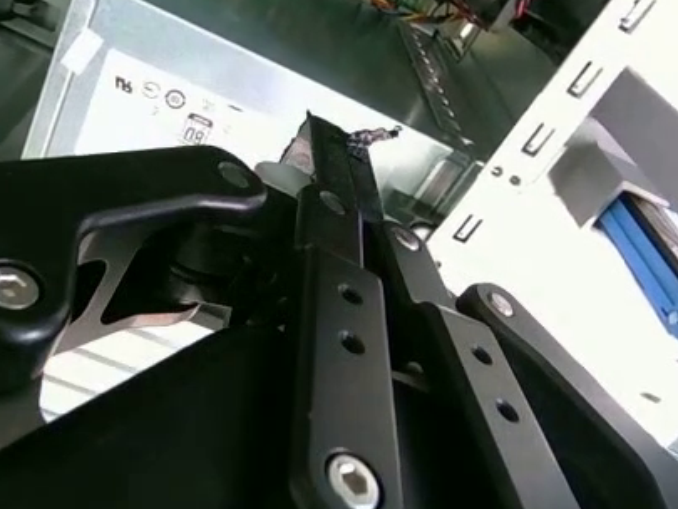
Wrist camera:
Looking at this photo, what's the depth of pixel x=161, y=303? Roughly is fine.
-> 4 in
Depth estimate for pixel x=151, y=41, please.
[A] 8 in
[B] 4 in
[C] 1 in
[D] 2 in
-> A
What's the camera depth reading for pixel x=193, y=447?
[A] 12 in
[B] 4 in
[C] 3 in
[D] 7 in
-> C
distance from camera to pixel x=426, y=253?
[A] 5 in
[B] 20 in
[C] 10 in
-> A
